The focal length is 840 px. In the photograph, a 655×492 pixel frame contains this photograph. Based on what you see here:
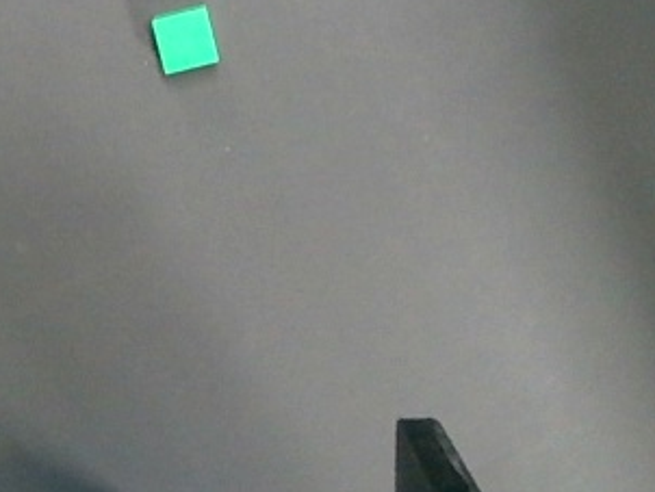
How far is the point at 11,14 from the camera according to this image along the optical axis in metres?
0.515

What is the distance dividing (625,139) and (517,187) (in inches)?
3.16

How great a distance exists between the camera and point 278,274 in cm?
60.6

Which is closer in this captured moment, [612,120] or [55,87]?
[55,87]

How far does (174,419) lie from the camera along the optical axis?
634 millimetres

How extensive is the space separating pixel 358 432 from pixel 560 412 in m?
0.153

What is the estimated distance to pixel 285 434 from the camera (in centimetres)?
65.2

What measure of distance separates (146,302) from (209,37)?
0.200 m

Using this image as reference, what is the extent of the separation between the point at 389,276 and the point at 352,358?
69mm

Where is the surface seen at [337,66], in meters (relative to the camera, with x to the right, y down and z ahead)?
(0.006, -0.121, 0.561)

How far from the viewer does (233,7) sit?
53.7 centimetres

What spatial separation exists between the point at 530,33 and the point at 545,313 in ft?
0.672

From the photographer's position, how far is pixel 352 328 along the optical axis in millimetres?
629

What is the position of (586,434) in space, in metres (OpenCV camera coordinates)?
(0.193, 0.141, 0.688)

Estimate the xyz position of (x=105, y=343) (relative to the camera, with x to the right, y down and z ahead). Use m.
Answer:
(-0.162, 0.071, 0.605)

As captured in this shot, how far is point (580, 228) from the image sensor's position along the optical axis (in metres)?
0.628

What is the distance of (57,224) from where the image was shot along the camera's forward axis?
22.40 inches

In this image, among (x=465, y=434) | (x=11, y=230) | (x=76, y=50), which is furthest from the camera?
(x=465, y=434)

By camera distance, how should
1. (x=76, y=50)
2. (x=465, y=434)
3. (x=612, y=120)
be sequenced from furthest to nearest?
(x=465, y=434) → (x=612, y=120) → (x=76, y=50)

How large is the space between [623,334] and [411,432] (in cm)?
54.7

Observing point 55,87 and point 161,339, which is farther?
point 161,339

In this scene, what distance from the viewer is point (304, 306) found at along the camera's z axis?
2.026ft

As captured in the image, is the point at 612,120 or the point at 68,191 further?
the point at 612,120
